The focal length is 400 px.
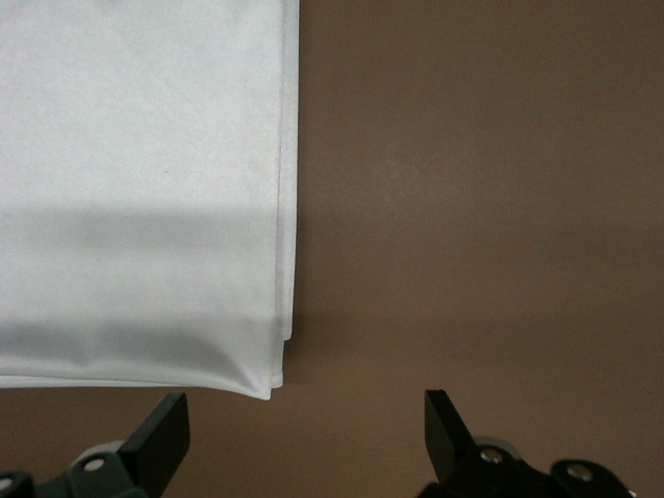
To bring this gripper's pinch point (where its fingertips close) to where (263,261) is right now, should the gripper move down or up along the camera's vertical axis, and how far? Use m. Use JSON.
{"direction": "up", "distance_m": 0.052}

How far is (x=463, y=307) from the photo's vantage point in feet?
1.02

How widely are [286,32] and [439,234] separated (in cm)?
18.0

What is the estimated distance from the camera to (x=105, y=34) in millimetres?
269

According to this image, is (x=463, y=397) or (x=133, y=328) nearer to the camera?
(x=133, y=328)

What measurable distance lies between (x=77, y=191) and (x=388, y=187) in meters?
0.22

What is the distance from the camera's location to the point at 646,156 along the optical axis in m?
0.31

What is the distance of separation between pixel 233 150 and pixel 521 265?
23.2cm

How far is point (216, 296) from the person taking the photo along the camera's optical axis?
28.8cm

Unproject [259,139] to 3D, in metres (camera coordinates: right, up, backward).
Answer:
(-0.052, 0.078, -0.281)

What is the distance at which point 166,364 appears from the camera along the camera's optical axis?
0.941ft

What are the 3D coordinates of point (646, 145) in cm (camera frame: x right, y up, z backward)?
(24.1, 8.1, -30.7)

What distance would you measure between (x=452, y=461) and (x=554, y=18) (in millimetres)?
318

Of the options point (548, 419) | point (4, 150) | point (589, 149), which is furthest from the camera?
point (548, 419)

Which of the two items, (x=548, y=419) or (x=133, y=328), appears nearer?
(x=133, y=328)

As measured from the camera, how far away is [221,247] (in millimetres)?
286

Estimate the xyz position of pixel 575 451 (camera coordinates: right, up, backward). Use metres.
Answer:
(0.200, -0.167, -0.331)

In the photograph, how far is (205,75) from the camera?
27.6 centimetres

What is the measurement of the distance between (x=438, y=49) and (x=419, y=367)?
0.24 metres

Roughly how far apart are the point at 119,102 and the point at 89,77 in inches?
0.99

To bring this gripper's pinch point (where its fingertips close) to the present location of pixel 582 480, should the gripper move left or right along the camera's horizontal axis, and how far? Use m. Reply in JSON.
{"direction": "right", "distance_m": 0.068}

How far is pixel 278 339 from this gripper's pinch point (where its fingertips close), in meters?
0.13

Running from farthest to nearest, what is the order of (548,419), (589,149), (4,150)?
(548,419) > (589,149) > (4,150)

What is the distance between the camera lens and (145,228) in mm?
283

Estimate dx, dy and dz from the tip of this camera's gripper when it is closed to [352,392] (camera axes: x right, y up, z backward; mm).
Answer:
(25, -51, -148)

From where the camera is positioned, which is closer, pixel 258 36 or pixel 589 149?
pixel 258 36

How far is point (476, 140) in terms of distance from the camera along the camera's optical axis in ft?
0.98
